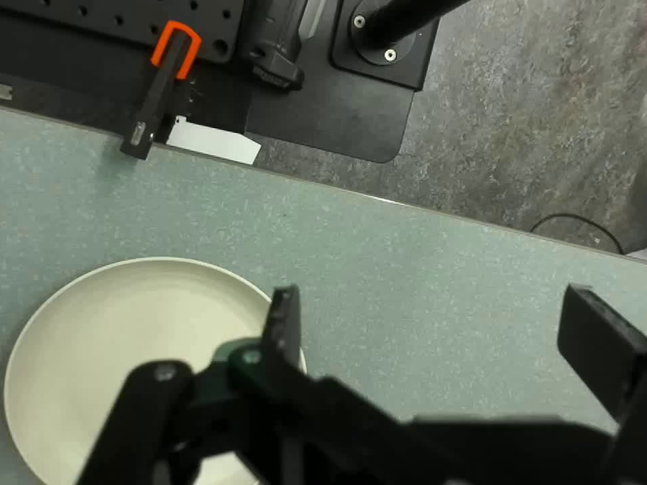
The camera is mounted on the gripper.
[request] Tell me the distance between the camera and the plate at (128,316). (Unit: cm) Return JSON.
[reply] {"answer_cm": 44.5}
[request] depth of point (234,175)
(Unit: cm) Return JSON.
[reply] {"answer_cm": 42.1}
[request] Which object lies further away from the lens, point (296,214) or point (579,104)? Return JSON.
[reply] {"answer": "point (579,104)"}
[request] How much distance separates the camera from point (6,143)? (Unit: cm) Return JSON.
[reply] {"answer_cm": 39.7}
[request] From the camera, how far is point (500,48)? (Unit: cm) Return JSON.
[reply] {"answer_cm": 110.8}
